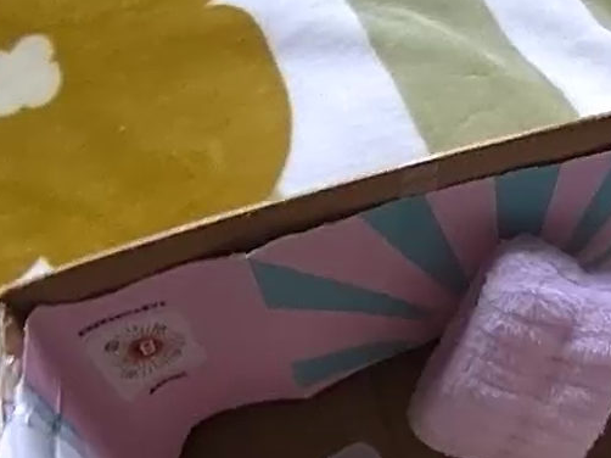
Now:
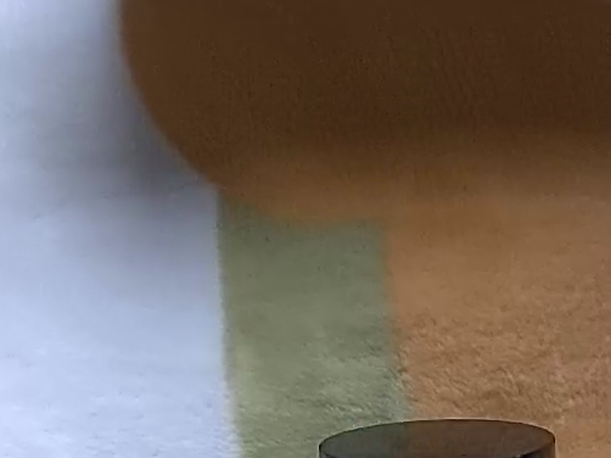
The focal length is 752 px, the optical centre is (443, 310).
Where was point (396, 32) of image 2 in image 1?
out of view
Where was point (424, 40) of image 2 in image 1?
out of view
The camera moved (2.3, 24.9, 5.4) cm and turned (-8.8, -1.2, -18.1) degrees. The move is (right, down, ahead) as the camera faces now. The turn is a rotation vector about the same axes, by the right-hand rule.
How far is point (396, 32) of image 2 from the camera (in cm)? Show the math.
Match in image 1: out of view, so can't triangulate
Estimated depth ≈ 17.2 cm
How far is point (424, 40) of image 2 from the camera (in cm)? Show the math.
Match in image 1: out of view, so can't triangulate
Estimated depth ≈ 17.2 cm
